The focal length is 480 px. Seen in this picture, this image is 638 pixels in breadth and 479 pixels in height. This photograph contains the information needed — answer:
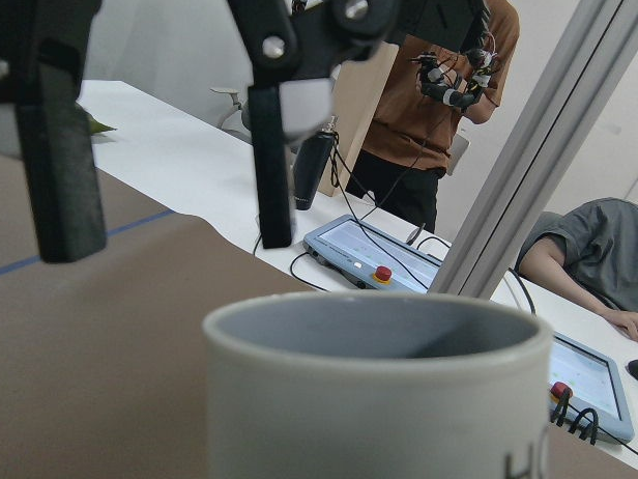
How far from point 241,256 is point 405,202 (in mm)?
929

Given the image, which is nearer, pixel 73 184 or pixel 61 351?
pixel 73 184

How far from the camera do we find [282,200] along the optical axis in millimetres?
245

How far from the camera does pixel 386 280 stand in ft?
2.841

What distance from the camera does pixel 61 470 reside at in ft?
1.075

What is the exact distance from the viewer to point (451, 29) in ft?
3.347

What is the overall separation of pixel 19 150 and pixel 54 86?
2.8 centimetres

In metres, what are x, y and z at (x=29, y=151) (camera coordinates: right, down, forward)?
(-0.105, -0.032, 0.174)

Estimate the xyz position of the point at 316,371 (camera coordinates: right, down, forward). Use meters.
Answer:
(0.000, 0.025, 0.091)

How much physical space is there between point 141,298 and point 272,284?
16.4cm

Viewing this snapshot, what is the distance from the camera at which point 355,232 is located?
3.355ft

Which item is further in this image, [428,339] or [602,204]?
[602,204]

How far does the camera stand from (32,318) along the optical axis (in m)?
0.435

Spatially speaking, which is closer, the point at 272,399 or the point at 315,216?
the point at 272,399

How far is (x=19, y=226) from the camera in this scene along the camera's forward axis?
0.544m

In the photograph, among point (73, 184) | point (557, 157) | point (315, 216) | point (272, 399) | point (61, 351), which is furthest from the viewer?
point (315, 216)

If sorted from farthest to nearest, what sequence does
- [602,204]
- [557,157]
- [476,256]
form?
[602,204] → [476,256] → [557,157]

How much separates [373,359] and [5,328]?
0.389 meters

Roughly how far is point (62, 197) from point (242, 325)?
9.4 cm

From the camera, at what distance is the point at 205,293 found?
0.549 meters

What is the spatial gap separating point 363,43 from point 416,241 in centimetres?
97.5

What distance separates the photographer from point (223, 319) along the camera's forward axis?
0.134 metres

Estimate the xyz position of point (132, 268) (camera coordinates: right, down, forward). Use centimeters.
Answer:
(-21.2, 3.2, 54.5)
